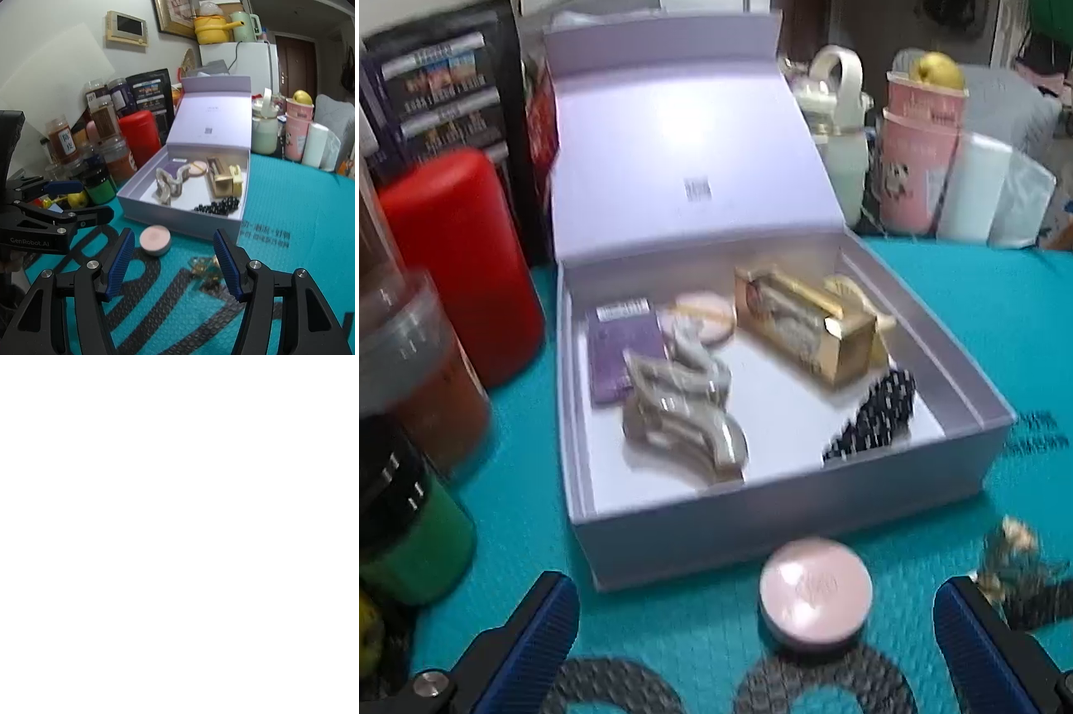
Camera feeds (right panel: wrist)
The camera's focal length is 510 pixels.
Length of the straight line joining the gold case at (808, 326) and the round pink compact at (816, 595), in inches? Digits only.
6.9
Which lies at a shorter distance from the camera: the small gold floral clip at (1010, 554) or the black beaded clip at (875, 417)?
small gold floral clip
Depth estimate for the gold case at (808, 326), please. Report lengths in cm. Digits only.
32.1
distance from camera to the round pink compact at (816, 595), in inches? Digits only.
7.7
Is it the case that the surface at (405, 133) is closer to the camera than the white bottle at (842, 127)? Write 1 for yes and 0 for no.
1
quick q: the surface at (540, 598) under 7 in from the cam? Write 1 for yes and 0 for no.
1
